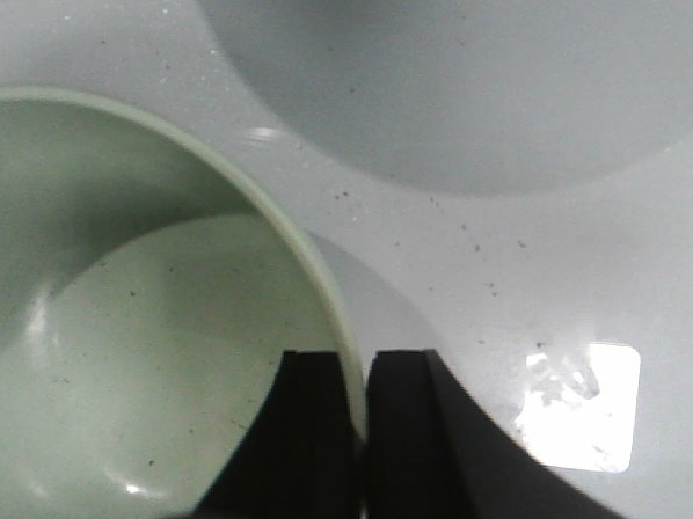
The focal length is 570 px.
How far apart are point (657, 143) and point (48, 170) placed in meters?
0.159

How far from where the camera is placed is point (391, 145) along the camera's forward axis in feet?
0.544

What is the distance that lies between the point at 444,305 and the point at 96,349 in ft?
0.338

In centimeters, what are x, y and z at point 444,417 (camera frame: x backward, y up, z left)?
(-9.0, -2.5, -1.5)

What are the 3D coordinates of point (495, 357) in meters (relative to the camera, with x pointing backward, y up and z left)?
(-0.170, -0.029, -0.044)

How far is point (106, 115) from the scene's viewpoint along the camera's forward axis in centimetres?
13.7

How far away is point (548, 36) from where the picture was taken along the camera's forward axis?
0.505ft

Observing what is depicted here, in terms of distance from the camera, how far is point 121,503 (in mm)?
162

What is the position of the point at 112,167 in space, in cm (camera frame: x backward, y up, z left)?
(-14.8, 2.4, 6.0)

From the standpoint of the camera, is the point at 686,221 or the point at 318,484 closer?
the point at 318,484

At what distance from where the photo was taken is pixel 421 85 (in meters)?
0.162

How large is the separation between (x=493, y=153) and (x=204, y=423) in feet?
0.372

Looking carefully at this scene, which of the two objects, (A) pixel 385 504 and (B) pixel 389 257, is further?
(B) pixel 389 257

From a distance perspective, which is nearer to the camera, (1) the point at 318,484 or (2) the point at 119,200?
(1) the point at 318,484

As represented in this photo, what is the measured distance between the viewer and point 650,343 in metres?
0.161

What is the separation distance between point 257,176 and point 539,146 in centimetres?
8.3

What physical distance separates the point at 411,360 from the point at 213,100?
106 mm

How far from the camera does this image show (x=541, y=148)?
0.521 ft

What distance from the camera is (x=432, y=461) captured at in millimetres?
86

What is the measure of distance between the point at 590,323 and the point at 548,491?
3.98 inches

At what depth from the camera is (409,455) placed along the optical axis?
0.087 meters
